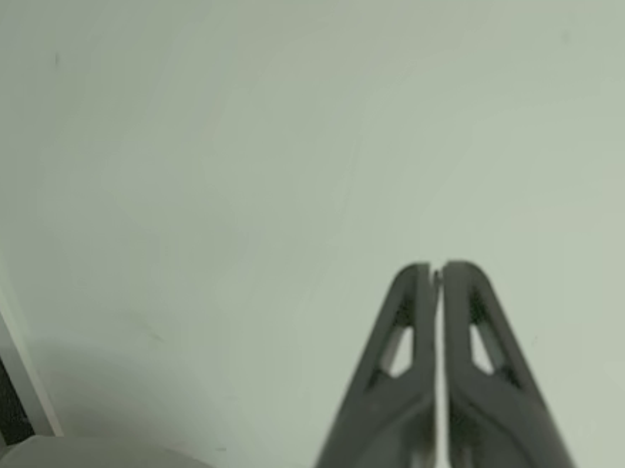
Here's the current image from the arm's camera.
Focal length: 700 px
How distant is point (255, 374) from point (368, 285)?
1: 379 mm 2: 1620 mm 3: 783 mm 4: 183 mm
4
For the log: distance between point (265, 218) and point (200, 253)?
1: 227 mm 2: 116 mm 3: 82 mm 4: 162 mm
3
Work out how far point (368, 285) is from the camera's viewpoint.
1: 1236 mm 2: 3906 mm 3: 695 mm 4: 2197 mm
3
Where along the depth axis is point (551, 293), counting from the camera?
1: 670 mm 2: 1441 mm 3: 457 mm 4: 983 mm
1
